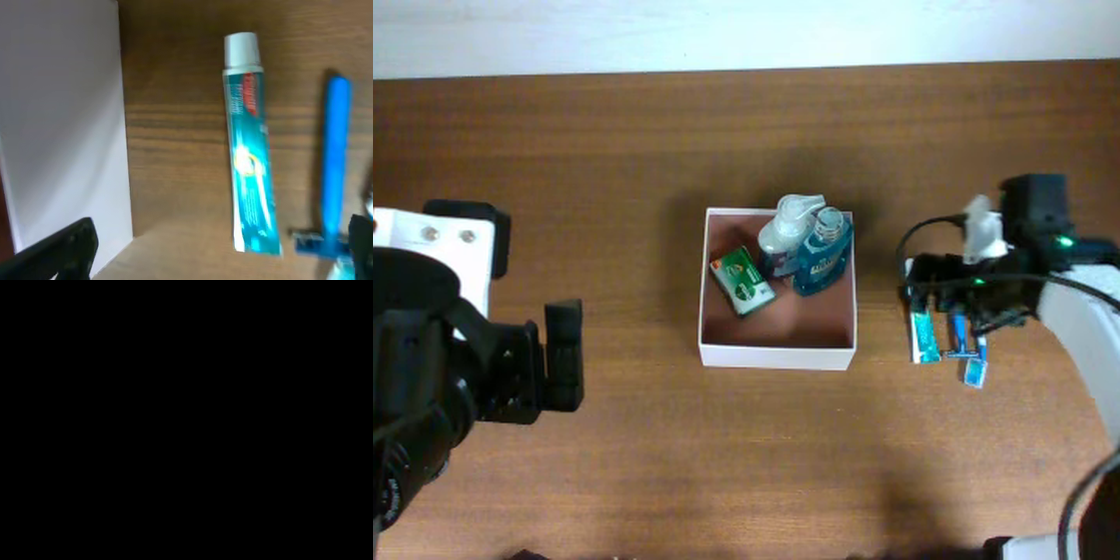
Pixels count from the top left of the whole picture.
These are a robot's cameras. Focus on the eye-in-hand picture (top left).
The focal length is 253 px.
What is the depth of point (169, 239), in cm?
21.0
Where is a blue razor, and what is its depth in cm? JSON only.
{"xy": [334, 164], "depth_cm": 15.1}
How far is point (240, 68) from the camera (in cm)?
14.8
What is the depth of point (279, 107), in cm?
16.6
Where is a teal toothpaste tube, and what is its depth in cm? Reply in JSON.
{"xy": [248, 164], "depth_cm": 16.0}
